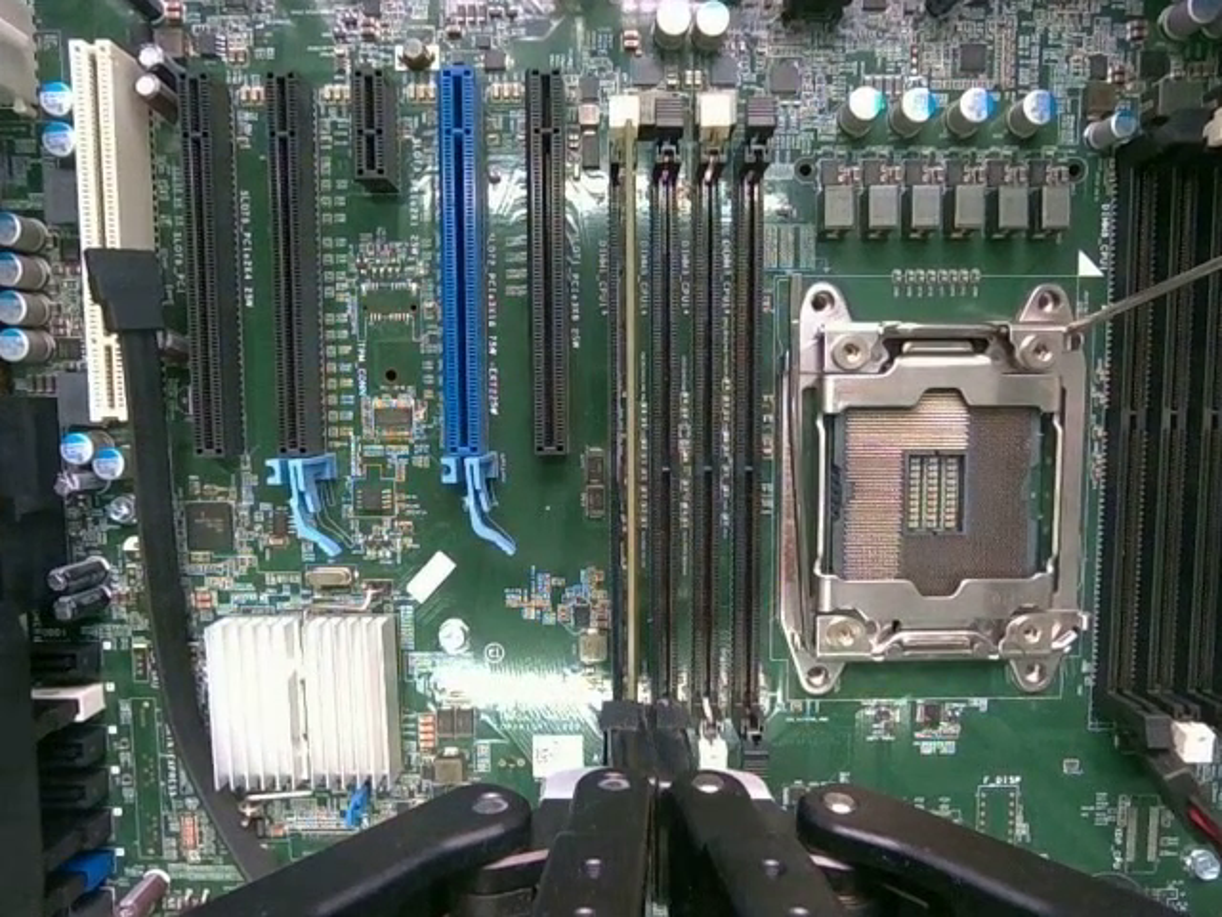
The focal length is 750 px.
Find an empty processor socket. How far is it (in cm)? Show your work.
Position in the image: (936, 497)
Opposite edges: (931, 325), (931, 658)
Apparent size = 658 - 325 = 333 px
Actual size ≈ 8.3 cm
Depth = focal length × actual size / apparent size = 750 × 8.3 / 333 = 18.7 cm
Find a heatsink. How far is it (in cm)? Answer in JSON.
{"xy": [302, 698], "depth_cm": 18.3}
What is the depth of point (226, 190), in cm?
18.3
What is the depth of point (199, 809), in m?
0.197
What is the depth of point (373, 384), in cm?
18.8
